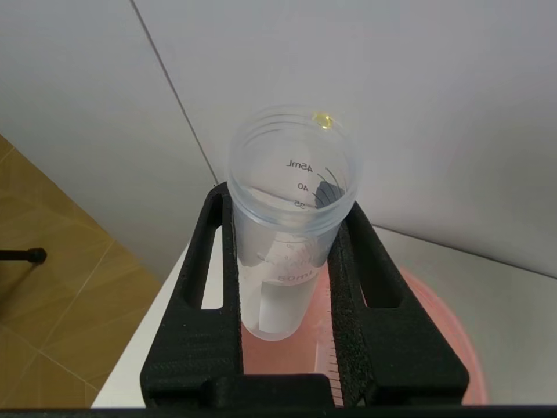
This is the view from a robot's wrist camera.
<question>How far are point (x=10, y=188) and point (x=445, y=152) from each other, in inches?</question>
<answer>Approx. 73.9 in</answer>
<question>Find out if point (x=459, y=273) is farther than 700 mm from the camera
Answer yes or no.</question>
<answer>No</answer>
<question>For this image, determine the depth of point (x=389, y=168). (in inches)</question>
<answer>Approx. 10.7 in</answer>
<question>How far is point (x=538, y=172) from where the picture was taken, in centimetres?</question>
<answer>Approx. 22.1 cm</answer>
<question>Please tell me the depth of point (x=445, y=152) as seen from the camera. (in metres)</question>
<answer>Approx. 0.236 m</answer>
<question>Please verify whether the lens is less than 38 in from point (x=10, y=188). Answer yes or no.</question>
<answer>No</answer>
